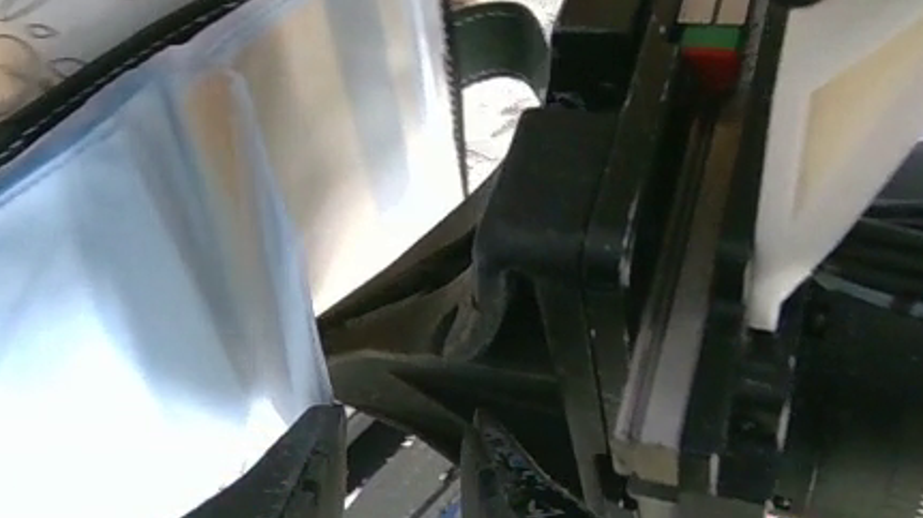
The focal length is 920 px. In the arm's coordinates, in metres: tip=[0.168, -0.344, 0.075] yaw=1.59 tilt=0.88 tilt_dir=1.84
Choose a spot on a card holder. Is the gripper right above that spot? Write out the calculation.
Card holder: pixel (18, 364)
Spot straight below the gripper: (158, 274)
Error right in the image ~ -0.030 m
Error up in the image ~ -0.005 m
Image right, in the arm's axes = (cos(yaw), sin(yaw)) = (cos(1.59), sin(1.59)) = (-0.019, 1.000)
Image up, in the arm's axes = (-sin(yaw), cos(yaw)) = (-1.000, -0.019)
Move = error right * image right + error up * image up = -0.030 * (-0.019, 1.000) + (-0.005) * (-1.000, -0.019) = (0.006, -0.030) m
Goal = tip + move = (0.168, -0.344) + (0.006, -0.030) = (0.174, -0.374) m
Length of the move = sqrt(0.006**2 + (-0.030)**2) = 0.031 m
Lined up (within 0.02 m)? 0.031 >= 0.02, so no
